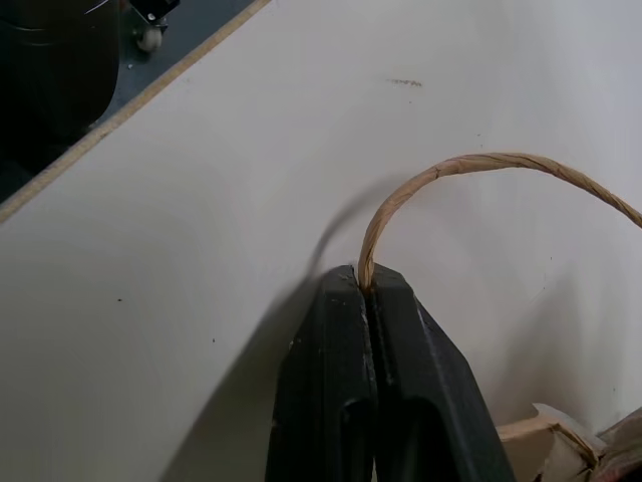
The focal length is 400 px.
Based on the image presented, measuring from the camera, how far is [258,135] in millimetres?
92

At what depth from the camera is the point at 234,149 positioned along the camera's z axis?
8.8 centimetres

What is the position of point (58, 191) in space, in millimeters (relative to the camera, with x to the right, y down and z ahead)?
(-46, -9, 69)

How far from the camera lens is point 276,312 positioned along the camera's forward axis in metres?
0.09

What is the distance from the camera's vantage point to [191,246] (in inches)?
3.18

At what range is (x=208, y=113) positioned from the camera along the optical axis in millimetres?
85

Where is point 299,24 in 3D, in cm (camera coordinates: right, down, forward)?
(-0.5, -5.7, 10.2)

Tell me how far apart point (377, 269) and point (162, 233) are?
0.04 m

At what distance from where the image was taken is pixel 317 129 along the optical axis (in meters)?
0.10

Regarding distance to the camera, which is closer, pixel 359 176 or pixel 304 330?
pixel 304 330

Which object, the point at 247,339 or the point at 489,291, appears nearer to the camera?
the point at 247,339

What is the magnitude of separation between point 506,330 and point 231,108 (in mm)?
116

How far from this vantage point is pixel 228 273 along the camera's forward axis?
8.5 centimetres

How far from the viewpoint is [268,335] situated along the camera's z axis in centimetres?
8.9

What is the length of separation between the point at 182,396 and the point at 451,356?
0.05m

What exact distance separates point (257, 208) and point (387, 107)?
54 mm

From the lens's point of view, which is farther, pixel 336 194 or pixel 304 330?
pixel 336 194

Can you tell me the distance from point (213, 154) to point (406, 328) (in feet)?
0.17

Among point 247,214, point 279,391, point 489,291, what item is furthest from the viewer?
point 489,291

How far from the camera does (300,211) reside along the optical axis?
97 mm

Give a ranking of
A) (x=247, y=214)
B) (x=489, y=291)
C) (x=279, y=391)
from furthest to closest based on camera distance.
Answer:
(x=489, y=291) > (x=247, y=214) > (x=279, y=391)

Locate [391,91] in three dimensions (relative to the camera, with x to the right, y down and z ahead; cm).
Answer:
(2.2, -4.5, 11.8)
